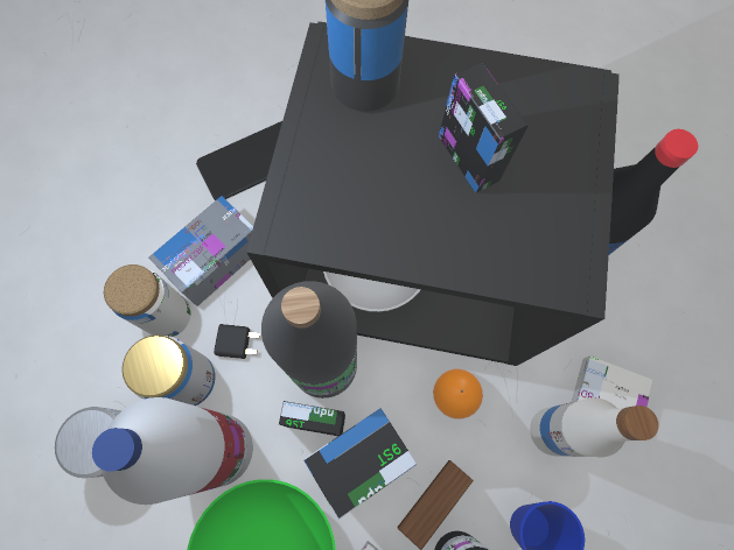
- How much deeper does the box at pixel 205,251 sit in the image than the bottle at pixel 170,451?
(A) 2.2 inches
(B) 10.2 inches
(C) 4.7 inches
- (B)
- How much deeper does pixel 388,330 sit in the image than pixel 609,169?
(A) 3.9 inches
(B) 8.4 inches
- (B)
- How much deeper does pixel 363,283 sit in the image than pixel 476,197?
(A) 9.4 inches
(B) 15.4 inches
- (A)
